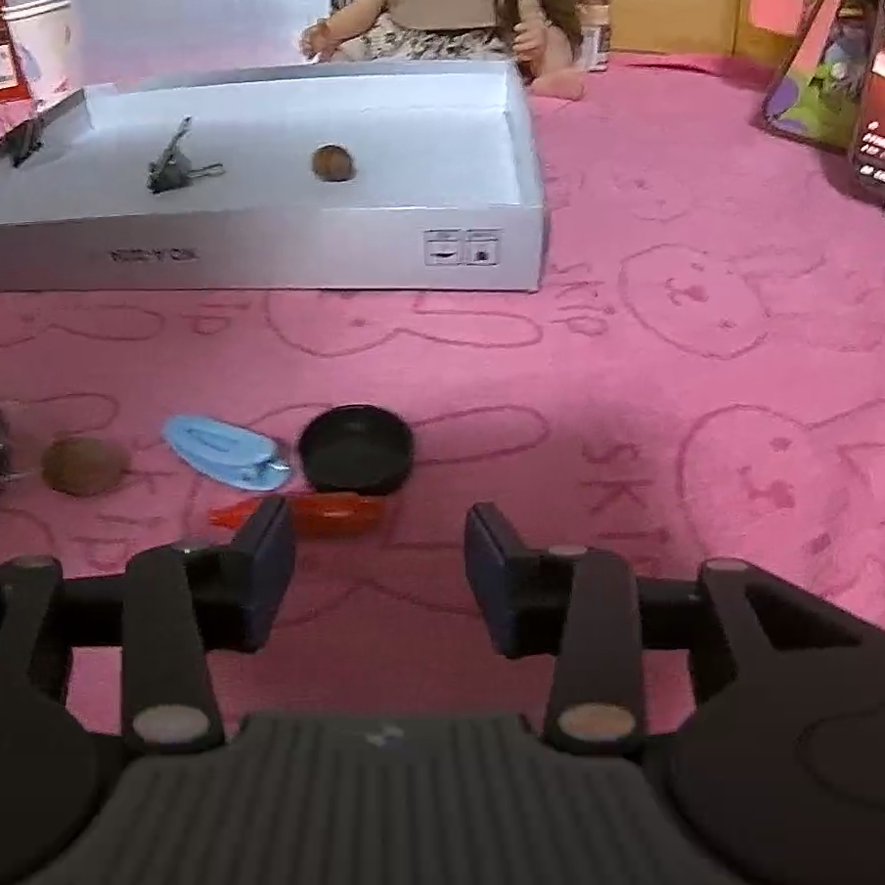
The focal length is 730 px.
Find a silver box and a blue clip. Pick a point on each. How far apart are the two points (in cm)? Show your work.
Silver box: at (381, 235), depth ~ 26.4 cm
Blue clip: at (235, 456), depth ~ 19.7 cm
Gap in the image plane ~ 8.1 cm
Depth gap = 26.4 - 19.7 = 6.7 cm
Distance = sqrt(gap in the image plane**2 + depth gap**2) = sqrt(8.1**2 + 6.7**2) = 10.5 cm
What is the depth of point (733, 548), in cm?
17.1
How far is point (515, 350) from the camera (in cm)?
24.7
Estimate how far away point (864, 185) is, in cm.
32.6
